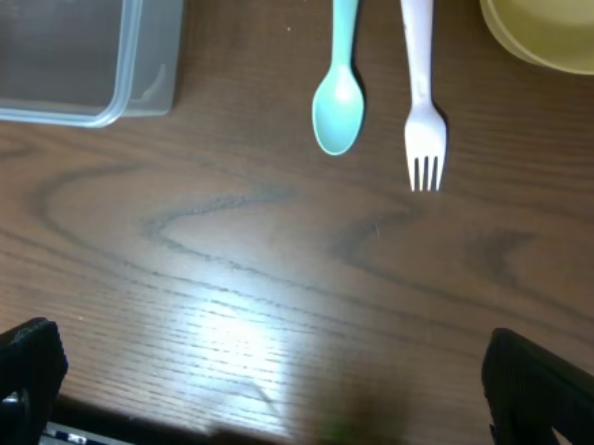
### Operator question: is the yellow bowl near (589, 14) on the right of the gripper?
yes

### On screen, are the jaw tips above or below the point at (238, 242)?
Below.

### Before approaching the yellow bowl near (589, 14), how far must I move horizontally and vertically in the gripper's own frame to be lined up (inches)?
Right: 7.6in and up: 2.5in.

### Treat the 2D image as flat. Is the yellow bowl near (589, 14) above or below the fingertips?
Above.

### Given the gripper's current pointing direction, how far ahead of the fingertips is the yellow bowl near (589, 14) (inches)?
Roughly 8.5in.

